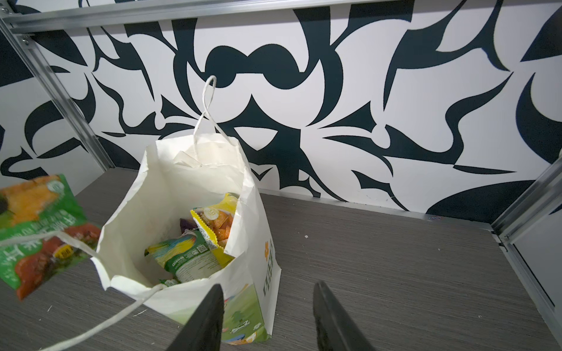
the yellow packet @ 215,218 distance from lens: 252 mm
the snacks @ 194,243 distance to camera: 291 mm
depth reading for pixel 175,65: 448 mm
